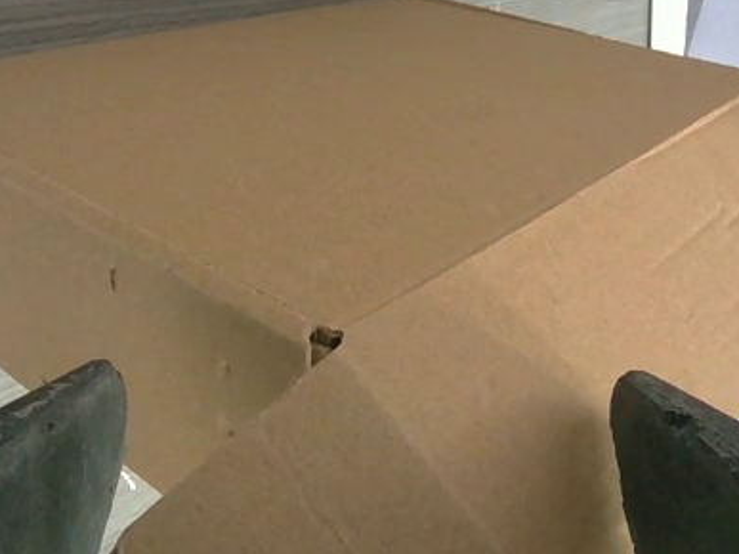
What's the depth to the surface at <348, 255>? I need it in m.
0.169 m.
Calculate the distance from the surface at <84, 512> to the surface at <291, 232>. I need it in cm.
7.3 cm.
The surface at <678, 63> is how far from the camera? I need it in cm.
31.2 cm.
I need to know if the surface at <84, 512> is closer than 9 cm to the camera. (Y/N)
N.
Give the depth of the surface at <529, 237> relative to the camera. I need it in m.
0.183 m.
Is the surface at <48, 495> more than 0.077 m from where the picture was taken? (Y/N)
Y.
